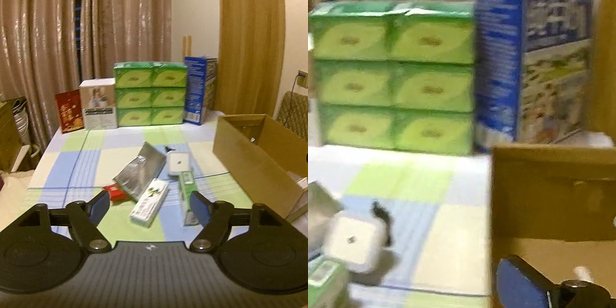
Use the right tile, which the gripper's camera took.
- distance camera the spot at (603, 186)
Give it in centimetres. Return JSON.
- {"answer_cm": 50.2}
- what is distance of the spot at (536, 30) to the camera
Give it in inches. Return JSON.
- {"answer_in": 25.4}
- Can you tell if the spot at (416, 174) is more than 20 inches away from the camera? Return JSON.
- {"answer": true}
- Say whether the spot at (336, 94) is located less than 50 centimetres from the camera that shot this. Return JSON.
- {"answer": false}
